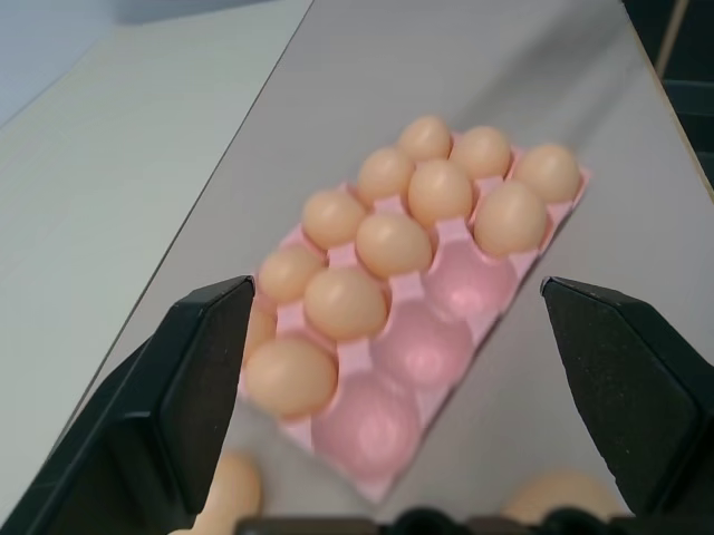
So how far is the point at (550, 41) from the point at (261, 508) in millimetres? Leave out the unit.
469
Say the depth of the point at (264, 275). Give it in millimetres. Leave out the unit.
237
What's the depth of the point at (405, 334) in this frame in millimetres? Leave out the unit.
220
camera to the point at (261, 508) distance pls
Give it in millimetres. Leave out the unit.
201
